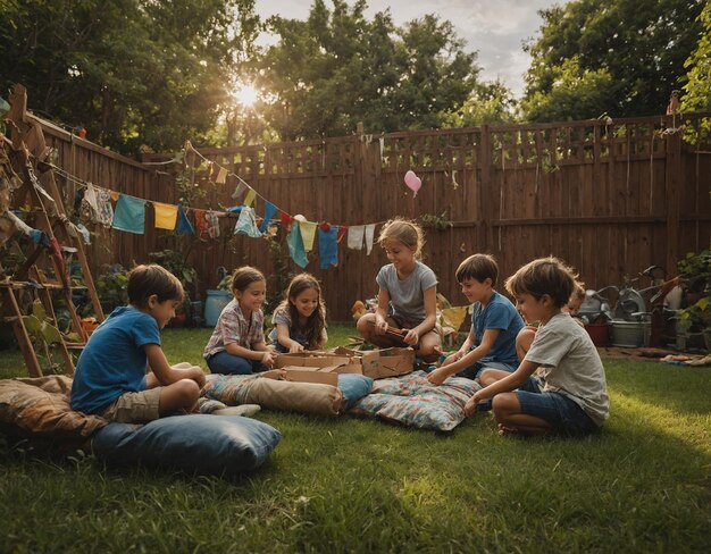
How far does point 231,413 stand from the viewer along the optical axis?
2.80m

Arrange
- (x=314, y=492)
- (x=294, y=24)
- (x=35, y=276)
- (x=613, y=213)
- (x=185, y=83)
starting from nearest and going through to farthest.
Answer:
1. (x=314, y=492)
2. (x=35, y=276)
3. (x=613, y=213)
4. (x=185, y=83)
5. (x=294, y=24)

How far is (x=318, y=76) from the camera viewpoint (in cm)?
1947

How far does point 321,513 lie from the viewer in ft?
5.47

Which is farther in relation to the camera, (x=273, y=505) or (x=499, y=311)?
(x=499, y=311)

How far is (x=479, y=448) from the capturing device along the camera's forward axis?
245cm

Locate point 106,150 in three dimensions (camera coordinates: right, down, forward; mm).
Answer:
(-3435, -1745, 7320)

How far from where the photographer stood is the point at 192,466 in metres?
1.99

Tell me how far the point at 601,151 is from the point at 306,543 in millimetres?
6829

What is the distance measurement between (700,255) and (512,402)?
13.1ft

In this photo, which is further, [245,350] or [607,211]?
[607,211]

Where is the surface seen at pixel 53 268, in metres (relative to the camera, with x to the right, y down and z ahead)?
(-2.52, -0.07, 4.44)

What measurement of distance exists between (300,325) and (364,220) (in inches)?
147

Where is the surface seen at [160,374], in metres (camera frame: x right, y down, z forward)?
(-0.89, 0.44, 2.43)

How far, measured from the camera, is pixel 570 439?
2.56 meters

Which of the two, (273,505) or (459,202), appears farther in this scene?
(459,202)

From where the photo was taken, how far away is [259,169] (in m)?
8.41

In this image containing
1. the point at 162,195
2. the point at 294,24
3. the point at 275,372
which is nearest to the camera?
the point at 275,372

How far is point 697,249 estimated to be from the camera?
6613 millimetres

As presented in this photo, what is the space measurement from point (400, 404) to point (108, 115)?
10437mm

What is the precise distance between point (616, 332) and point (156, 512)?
5.89 meters

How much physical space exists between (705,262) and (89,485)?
5900 millimetres

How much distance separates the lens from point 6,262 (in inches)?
169
